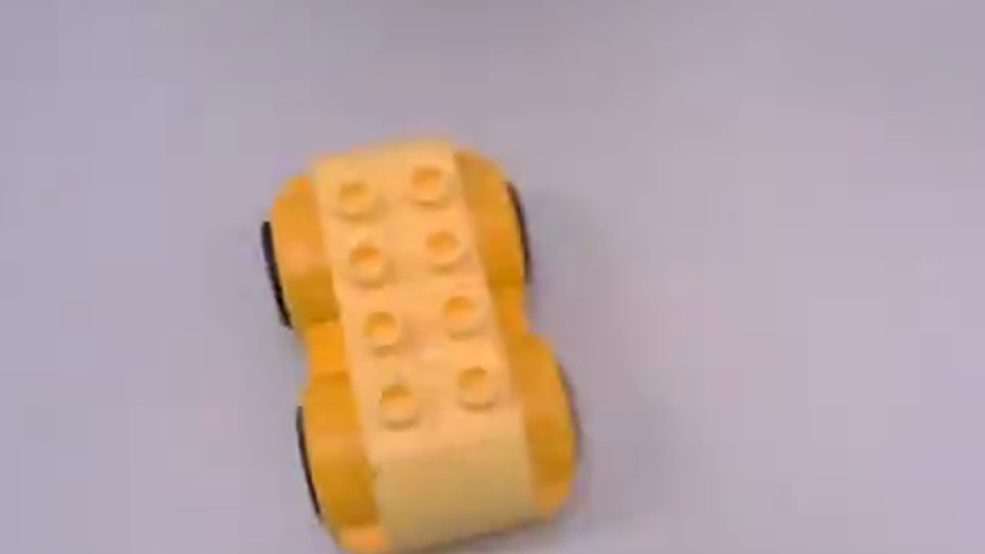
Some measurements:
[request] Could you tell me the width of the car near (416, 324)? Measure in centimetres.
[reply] About 4.9 centimetres.
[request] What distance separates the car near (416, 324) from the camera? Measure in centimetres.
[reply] Close to 18.2 centimetres.
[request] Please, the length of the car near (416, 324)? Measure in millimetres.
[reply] Approximately 90 millimetres.
